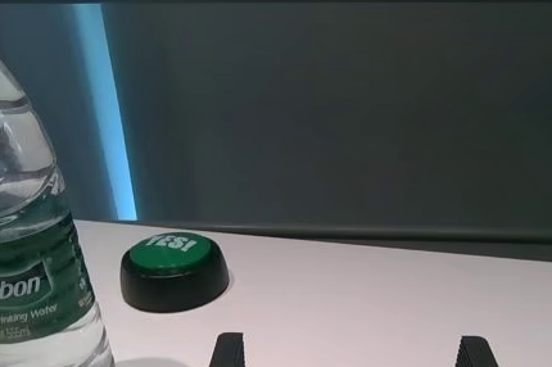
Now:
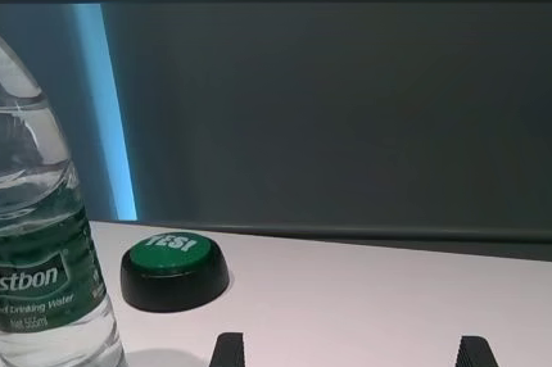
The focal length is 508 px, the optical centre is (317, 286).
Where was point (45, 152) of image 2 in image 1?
[27, 157]
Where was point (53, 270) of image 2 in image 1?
[35, 279]
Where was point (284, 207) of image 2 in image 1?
[284, 207]
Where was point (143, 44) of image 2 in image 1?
[140, 43]
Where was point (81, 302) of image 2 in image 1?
[67, 310]
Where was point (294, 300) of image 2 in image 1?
[290, 306]
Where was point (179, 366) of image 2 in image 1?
out of view
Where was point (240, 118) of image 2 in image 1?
[239, 118]
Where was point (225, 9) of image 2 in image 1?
[223, 8]
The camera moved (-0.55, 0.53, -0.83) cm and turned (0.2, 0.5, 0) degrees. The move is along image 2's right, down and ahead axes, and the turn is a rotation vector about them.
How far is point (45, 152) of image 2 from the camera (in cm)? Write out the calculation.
Same point in image 1: (27, 157)
Lens distortion: small
With the camera's turn undone = (27, 157) rotated by (-0.2, -0.5, 0) degrees = (21, 158)
Disparity in x = 21 - 45 = -24 px
Pixels from centre = 21 - 317 = -296 px
Depth = (focal length × move right - pixels from centre × move ahead) / disparity = (508 × (-0.55) - (-296) × (-0.83)) / (-24) = (-279.4 - 245.68) / (-24) = -525.08 / (-24) = 21.9 cm
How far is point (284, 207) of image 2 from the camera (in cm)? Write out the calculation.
Same point in image 1: (284, 207)
Lens distortion: small
With the camera's turn undone = (284, 207) rotated by (-0.2, -0.5, 0) degrees = (280, 209)
Disparity in x = 280 - 284 = -4 px, too small to triangulate
Depth ≈ 75.3 cm
